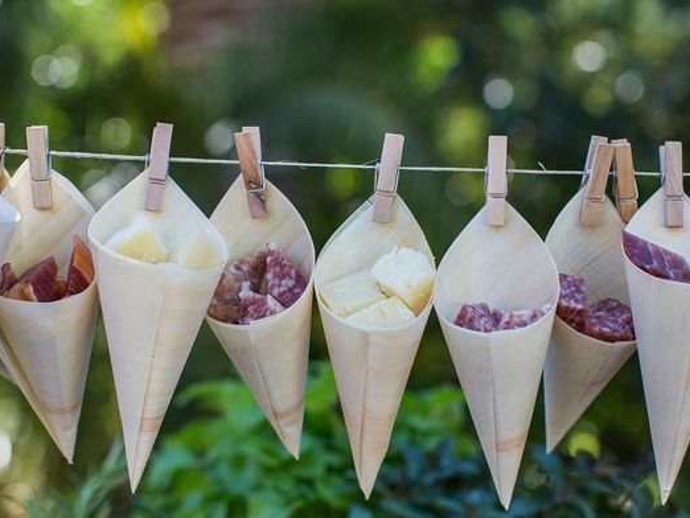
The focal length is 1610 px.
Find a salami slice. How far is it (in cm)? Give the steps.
Position in the image: (653, 258)
Endpoints: (624, 242), (684, 271)
Apparent size = √((684 − 624)² + (271 − 242)²) = 67 px
Physical size ≈ 5.2 cm
Distance from the camera = focal length × physical size ÷ apparent size = 1610 × 5.2 ÷ 67 = 125.0 cm
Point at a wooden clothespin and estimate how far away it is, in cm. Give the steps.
Position in the image: (251, 169)
Endpoints: (245, 126), (259, 217)
Apparent size = √((259 − 245)² + (217 − 126)²) = 92 px
Physical size ≈ 7.4 cm
Distance from the camera = focal length × physical size ÷ apparent size = 1610 × 7.4 ÷ 92 = 129.5 cm
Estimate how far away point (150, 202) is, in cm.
126.7
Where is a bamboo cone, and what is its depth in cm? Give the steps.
Position in the image: (150, 315)
Endpoints: (134, 489), (147, 175)
Apparent size = √((147 − 134)² + (489 − 175)²) = 314 px
Physical size ≈ 24.1 cm
Distance from the camera = focal length × physical size ÷ apparent size = 1610 × 24.1 ÷ 314 = 123.6 cm
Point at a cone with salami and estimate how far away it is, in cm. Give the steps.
Position in the image: (498, 323)
Endpoints: (493, 138), (504, 505)
Apparent size = √((504 − 493)² + (505 − 138)²) = 367 px
Physical size ≈ 29.1 cm
Distance from the camera = focal length × physical size ÷ apparent size = 1610 × 29.1 ÷ 367 = 127.7 cm
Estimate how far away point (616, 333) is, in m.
1.30
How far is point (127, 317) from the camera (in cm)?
121.9
